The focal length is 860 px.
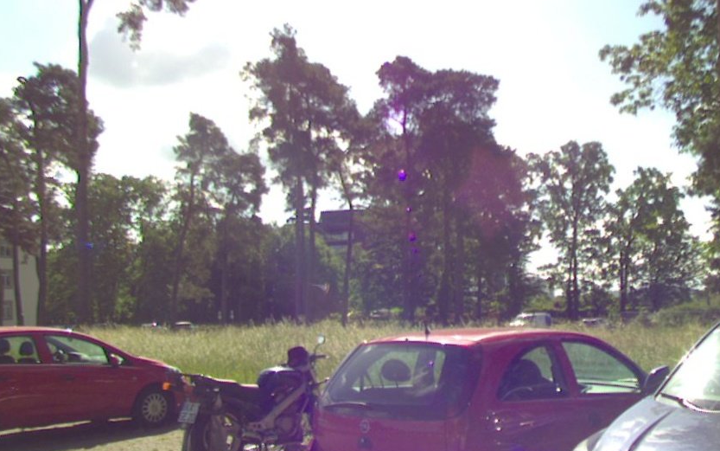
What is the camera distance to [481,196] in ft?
200

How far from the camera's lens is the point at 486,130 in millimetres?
61196

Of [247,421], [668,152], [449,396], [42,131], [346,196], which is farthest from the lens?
[346,196]

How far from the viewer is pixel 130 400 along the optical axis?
470 inches

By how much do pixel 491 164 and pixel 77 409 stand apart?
4796 cm

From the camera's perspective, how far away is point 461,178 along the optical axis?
60.5 metres

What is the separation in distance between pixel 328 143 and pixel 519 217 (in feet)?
47.0

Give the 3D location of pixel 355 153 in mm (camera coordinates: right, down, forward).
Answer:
(-206, -4937, 62712)

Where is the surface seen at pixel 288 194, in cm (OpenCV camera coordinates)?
(-509, -215, 6387)

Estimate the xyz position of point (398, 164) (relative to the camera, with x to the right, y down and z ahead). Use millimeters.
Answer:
(3054, -4488, 66295)

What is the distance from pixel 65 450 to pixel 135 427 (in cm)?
109

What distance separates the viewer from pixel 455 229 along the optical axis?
61020 millimetres

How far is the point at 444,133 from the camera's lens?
61498mm

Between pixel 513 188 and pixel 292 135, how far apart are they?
17.4 metres

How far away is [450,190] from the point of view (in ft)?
200

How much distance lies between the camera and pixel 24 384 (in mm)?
10990

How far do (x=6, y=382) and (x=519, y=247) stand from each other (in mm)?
50334

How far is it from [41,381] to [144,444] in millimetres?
1549

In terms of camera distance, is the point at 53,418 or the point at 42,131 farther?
the point at 42,131

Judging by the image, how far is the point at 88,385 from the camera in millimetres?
11572

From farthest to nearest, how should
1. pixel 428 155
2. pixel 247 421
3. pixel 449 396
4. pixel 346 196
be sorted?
1. pixel 346 196
2. pixel 428 155
3. pixel 247 421
4. pixel 449 396

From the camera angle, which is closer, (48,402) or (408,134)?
(48,402)

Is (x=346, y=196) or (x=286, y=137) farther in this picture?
(x=346, y=196)
